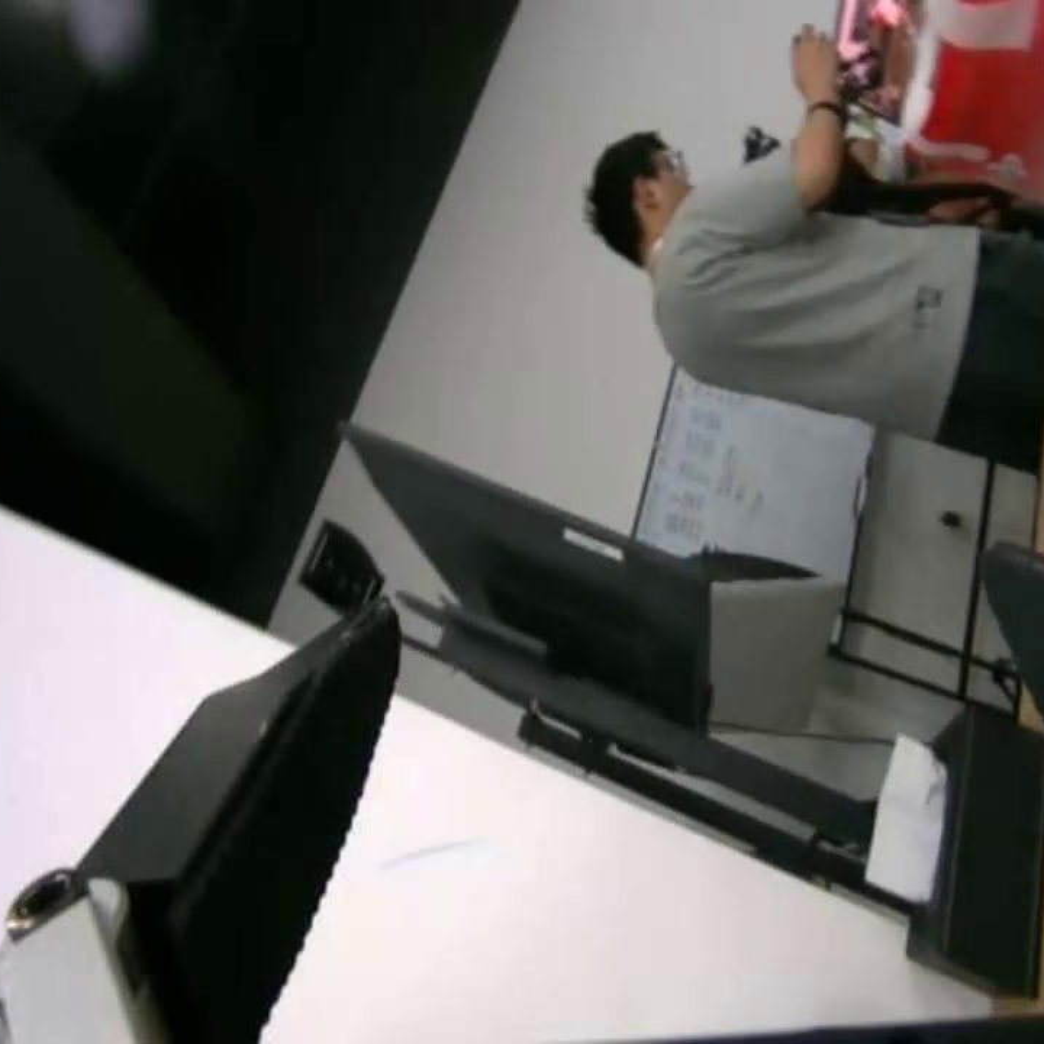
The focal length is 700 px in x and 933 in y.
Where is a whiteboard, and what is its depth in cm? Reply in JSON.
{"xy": [751, 476], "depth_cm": 321.6}
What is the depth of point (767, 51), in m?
4.00
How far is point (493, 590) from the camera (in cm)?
108.5
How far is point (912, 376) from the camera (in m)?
1.44
